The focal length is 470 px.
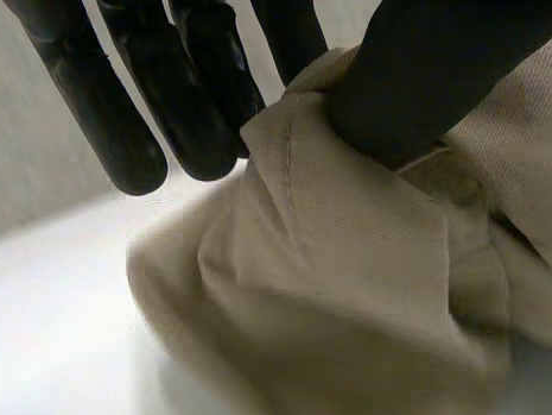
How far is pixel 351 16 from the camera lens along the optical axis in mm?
659

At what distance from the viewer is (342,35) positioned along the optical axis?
2.179ft

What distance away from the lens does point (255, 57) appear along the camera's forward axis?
2.096 ft

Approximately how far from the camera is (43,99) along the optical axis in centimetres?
57.2

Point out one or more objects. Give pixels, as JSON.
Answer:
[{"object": "tan shorts", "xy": [355, 287]}]

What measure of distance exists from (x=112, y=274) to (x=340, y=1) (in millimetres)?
479

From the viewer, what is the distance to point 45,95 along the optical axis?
0.572m

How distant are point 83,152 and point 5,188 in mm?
110

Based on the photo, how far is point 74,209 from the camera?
624mm

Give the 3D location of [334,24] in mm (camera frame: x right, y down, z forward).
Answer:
(83, -261, 655)

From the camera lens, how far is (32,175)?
1.961 ft

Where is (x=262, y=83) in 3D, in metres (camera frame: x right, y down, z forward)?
(-0.019, -0.176, 0.654)

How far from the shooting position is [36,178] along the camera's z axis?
60.0 centimetres
